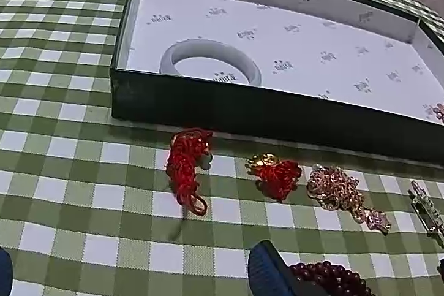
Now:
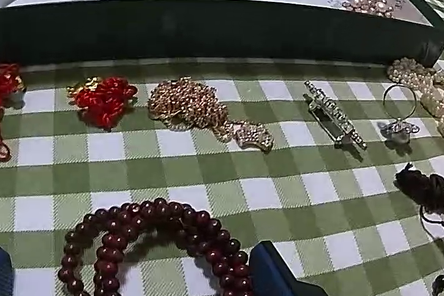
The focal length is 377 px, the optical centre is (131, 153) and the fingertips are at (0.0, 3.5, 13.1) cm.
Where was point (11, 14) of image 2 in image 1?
[209, 87]
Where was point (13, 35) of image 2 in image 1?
[206, 104]
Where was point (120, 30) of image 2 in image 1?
[290, 119]
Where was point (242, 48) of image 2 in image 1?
[367, 145]
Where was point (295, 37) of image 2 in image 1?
[408, 143]
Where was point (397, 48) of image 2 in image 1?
out of view
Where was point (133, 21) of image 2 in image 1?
[299, 114]
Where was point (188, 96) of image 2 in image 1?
[340, 184]
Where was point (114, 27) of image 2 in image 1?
[285, 115]
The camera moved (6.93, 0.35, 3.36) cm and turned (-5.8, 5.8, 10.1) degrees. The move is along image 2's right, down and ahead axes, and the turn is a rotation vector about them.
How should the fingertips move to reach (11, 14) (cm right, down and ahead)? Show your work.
Match in image 1: (209, 87)
Lens distortion: too large to triangulate
Depth ~ 15.3 cm
Right of the camera ~ -5.3 cm
Down from the camera ~ -6.1 cm
From the fingertips = (right, down, depth) - fingertips = (-5.3, -6.1, 15.3) - (0.0, 3.5, 13.1) = (-5.3, -9.6, 2.2) cm
Between the fingers? no
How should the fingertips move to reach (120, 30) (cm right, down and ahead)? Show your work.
Match in image 1: (290, 119)
Lens distortion: too large to triangulate
Depth ~ 16.9 cm
Right of the camera ~ -0.5 cm
Down from the camera ~ -5.7 cm
From the fingertips = (right, down, depth) - fingertips = (-0.5, -5.7, 16.9) - (0.0, 3.5, 13.1) = (-0.5, -9.2, 3.8) cm
Between the fingers? no
